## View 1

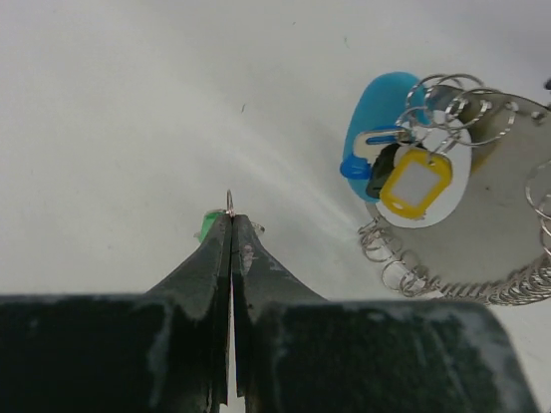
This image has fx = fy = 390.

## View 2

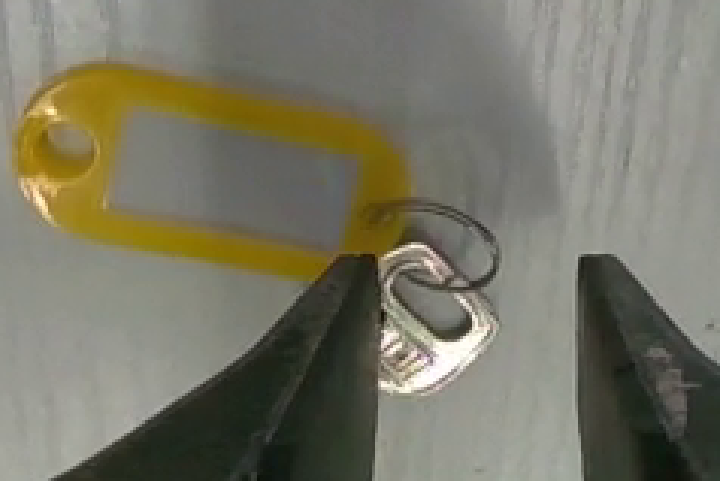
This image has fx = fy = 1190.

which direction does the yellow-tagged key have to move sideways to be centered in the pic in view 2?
Right.
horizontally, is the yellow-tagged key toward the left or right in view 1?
Right.
